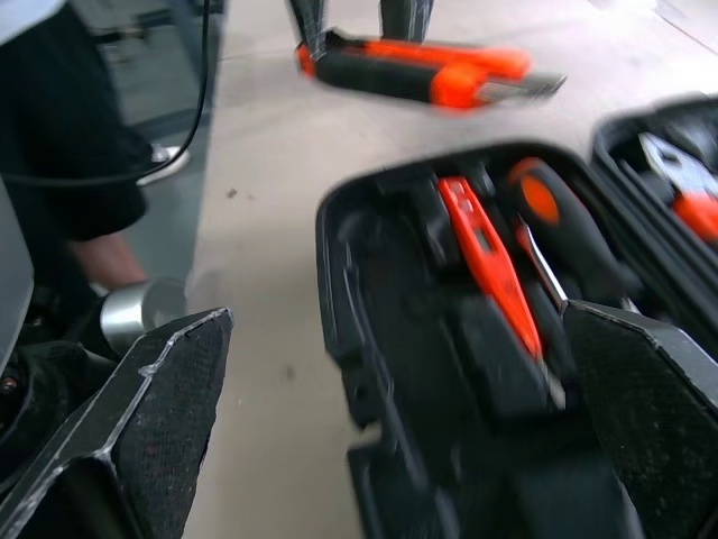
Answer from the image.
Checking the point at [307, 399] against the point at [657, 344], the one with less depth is the point at [657, 344].
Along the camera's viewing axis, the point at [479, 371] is 6.7 inches out.
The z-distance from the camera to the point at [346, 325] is 7.1 inches.
